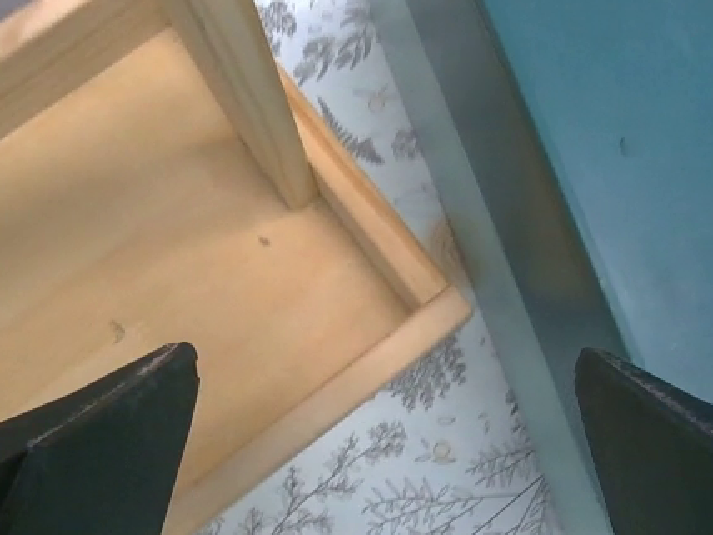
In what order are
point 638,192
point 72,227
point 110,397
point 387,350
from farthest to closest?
point 72,227 > point 387,350 > point 638,192 > point 110,397

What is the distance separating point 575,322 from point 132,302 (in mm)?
220

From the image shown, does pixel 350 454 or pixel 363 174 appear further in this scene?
pixel 350 454

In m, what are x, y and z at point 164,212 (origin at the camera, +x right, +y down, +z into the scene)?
(-0.096, -0.027, 0.334)

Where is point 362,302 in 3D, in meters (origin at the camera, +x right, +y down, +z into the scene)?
(0.003, 0.017, 0.320)

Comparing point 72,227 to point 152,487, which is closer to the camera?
point 152,487

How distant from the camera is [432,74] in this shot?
26.3 centimetres

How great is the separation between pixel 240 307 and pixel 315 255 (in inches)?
1.75

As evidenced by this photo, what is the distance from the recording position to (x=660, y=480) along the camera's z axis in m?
0.101

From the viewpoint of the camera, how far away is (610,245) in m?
0.165

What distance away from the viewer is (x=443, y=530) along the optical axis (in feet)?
0.994

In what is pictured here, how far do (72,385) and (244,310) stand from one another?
0.089 meters

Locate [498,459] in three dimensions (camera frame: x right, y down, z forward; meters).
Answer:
(0.068, 0.092, 0.308)

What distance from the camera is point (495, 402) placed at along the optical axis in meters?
0.314

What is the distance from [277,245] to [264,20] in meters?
0.129

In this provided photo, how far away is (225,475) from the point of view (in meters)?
0.262

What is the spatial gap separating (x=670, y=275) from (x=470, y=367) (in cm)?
16.4

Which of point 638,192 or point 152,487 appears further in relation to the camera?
point 638,192

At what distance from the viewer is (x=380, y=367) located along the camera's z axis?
10.55 inches

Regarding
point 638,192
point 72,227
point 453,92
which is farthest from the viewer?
point 72,227

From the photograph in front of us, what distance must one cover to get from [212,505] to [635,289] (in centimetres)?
18.4

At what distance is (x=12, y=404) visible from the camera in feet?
1.045

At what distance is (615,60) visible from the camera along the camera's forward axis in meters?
0.175
